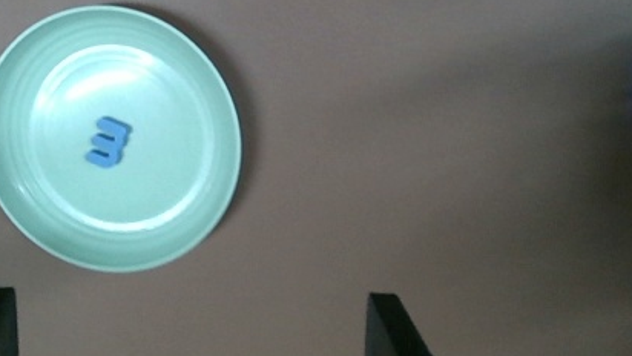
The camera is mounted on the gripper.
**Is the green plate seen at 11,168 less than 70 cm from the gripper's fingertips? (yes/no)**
Yes

